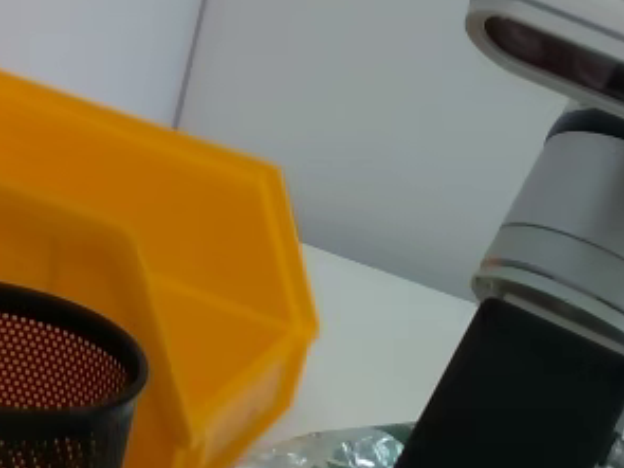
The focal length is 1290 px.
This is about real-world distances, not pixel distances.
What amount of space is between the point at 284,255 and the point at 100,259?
0.139m

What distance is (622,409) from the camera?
0.247 m

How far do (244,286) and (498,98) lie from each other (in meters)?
0.375

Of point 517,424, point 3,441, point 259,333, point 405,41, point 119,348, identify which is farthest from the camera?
point 405,41

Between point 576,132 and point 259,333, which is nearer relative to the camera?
point 576,132

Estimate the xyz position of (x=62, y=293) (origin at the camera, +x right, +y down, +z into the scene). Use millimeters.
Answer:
(-79, 19, 413)

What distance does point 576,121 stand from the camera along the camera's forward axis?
25.7 centimetres

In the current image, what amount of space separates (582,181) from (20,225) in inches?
8.53

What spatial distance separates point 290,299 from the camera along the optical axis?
53.2 cm

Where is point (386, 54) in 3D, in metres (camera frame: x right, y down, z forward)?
(0.050, -0.120, 0.873)

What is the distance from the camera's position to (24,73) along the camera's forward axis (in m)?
0.701

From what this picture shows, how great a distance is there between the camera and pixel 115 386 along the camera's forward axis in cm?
36.0

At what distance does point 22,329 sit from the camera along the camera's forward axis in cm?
37.3

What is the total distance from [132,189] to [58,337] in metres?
0.176

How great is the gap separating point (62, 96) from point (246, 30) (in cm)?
36.1

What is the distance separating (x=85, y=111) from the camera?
54.4 cm

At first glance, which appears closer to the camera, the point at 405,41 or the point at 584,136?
the point at 584,136

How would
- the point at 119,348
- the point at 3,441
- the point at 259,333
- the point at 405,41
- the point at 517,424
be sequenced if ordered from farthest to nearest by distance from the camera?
1. the point at 405,41
2. the point at 259,333
3. the point at 119,348
4. the point at 3,441
5. the point at 517,424

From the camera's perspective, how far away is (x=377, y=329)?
2.440 ft

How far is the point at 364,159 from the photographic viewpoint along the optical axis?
0.895 metres

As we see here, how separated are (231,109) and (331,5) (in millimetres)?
102

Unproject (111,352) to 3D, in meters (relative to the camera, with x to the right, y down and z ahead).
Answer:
(-0.056, 0.033, 0.363)
